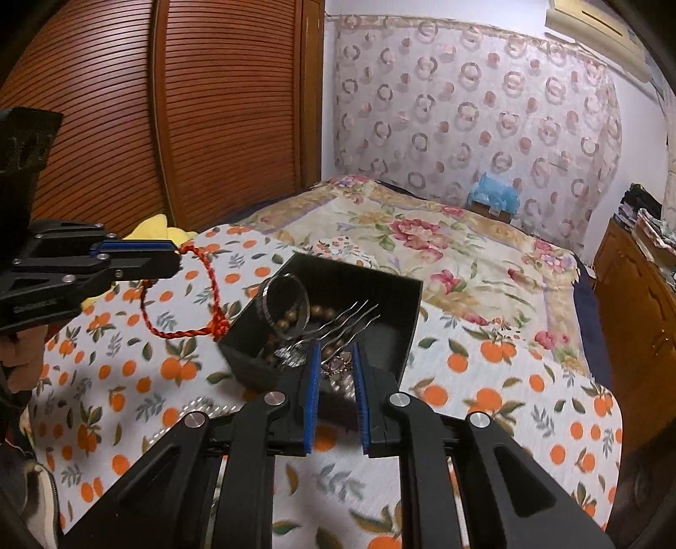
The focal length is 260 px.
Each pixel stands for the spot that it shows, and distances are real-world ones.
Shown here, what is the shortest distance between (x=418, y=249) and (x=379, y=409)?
892mm

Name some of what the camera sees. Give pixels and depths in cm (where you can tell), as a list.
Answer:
- slatted wardrobe (190, 106): 63.6 cm
- clear bangle (285, 306)
- box (406, 334)

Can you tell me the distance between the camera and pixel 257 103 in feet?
2.86

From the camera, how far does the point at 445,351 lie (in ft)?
0.76

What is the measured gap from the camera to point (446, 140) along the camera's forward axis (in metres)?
1.57

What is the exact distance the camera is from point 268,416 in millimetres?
70

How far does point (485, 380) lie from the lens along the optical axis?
20.1 centimetres

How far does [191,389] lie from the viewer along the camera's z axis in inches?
7.64

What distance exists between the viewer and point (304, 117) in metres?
1.12

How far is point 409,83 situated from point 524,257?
149.8cm

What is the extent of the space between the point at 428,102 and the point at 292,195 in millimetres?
1293

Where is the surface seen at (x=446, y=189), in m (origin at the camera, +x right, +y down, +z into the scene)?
(0.844, -0.739, 1.787)

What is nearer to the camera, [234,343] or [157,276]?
[157,276]

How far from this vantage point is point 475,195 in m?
1.61

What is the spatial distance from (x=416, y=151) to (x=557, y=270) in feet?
4.49

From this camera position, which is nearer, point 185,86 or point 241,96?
point 185,86

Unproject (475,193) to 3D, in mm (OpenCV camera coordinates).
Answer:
(1010, -670, 1620)

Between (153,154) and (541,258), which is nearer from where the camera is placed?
(153,154)
